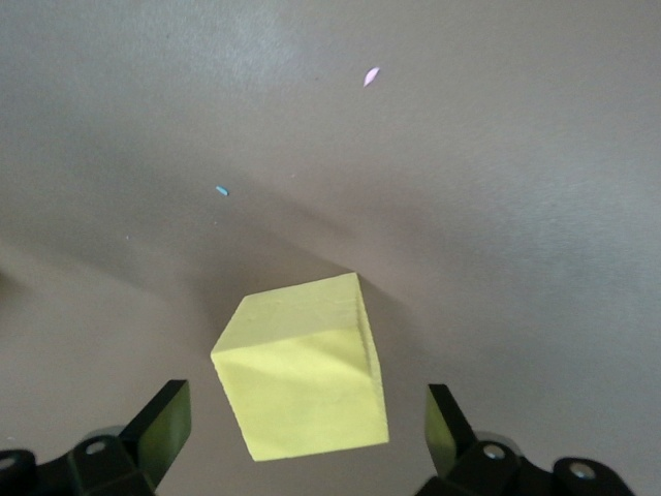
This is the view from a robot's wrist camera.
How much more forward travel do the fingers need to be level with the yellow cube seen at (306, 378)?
0.5 cm.
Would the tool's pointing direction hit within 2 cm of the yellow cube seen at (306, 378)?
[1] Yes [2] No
[1]
